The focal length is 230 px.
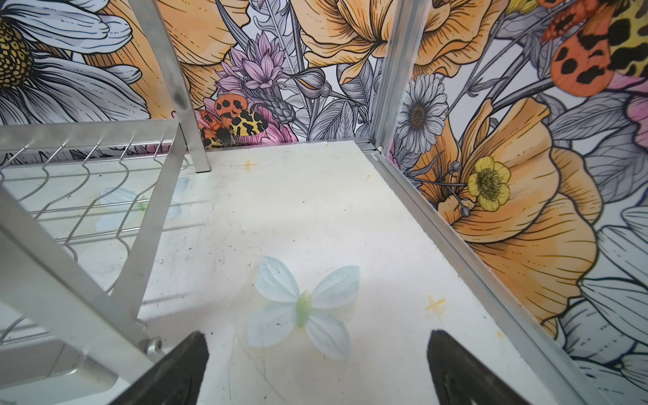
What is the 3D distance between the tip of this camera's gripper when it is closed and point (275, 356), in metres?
0.10

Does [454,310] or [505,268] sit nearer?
[454,310]

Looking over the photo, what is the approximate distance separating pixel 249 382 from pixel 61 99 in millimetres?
444

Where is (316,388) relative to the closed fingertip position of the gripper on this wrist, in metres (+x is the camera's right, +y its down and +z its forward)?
(0.000, 0.066, 0.069)

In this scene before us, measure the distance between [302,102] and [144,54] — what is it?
0.24 meters

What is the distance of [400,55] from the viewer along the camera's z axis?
388 millimetres

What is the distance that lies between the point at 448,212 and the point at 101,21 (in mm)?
535

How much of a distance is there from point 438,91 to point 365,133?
170 mm

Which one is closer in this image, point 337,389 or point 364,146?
point 337,389

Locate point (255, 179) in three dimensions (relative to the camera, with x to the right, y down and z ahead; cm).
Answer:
(-9.0, -4.8, 33.3)

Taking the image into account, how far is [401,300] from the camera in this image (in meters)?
0.21

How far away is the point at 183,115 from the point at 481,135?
38.0 centimetres

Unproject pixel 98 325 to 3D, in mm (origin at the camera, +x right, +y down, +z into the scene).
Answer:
(-92, 43, 95)

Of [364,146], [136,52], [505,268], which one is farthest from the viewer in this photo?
[364,146]

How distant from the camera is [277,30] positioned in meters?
0.34

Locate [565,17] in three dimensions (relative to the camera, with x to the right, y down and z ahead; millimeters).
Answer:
(223, -168, 206)

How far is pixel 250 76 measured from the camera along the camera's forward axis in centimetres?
37.0

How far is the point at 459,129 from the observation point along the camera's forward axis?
0.32 meters

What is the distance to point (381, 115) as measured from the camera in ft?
1.48

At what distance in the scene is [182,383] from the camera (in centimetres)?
7.4

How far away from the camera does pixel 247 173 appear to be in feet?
1.12

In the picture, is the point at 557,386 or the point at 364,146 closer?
the point at 557,386

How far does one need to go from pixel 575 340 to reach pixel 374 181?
26.7 centimetres

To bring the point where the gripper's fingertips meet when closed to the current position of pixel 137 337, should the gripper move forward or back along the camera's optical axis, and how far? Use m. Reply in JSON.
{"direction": "forward", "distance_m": 0.023}

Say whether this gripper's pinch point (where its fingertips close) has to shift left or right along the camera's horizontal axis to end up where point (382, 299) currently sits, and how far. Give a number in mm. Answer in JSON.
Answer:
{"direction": "right", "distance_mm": 62}

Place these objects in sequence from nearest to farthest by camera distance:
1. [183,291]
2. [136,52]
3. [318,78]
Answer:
[183,291]
[136,52]
[318,78]

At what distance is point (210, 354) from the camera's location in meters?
0.09
